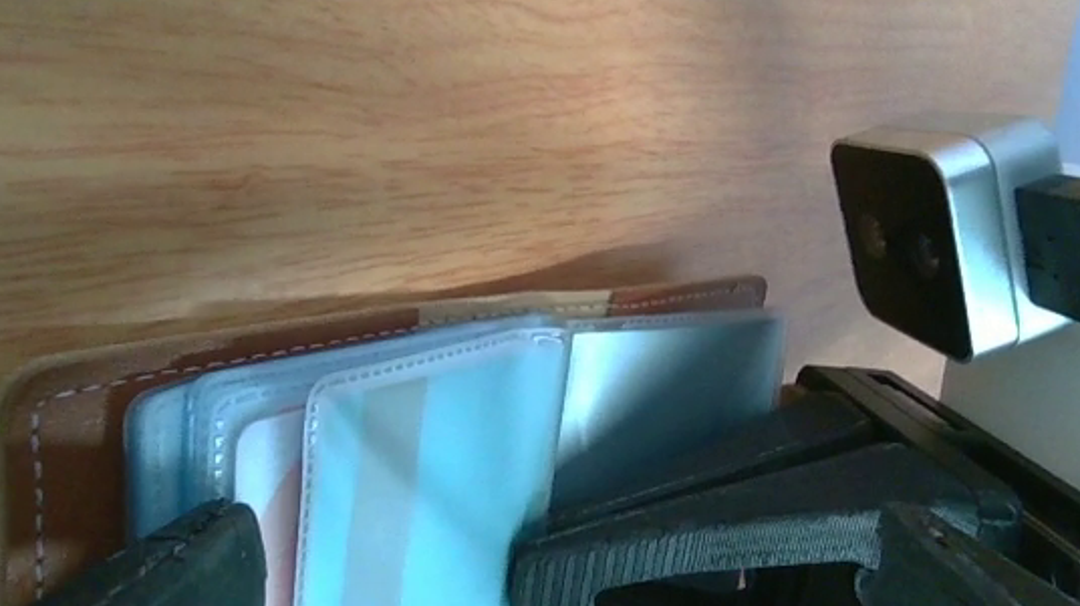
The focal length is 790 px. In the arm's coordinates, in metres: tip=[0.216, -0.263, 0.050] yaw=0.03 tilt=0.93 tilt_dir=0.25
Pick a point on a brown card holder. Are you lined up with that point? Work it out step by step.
Brown card holder: at (61, 411)
Spot straight below the gripper: (379, 461)
Gap right in the picture ≈ -0.036 m
Gap up in the picture ≈ 0.019 m
Picture right, in the arm's axes = (cos(yaw), sin(yaw)) = (cos(0.03), sin(0.03)) = (1.000, 0.030)
Picture up, in the arm's axes = (-sin(yaw), cos(yaw)) = (-0.030, 1.000)
Move = gap right × picture right + gap up × picture up = -0.036 × (1.000, 0.030) + 0.019 × (-0.030, 1.000) = (-0.037, 0.018) m
New position = tip + move = (0.216, -0.263) + (-0.037, 0.018) = (0.179, -0.245) m
Length of the move = √((-0.037)² + 0.018²) = 0.041 m
Lined up (within 0.02 m)? 0.041 ≥ 0.02, so no
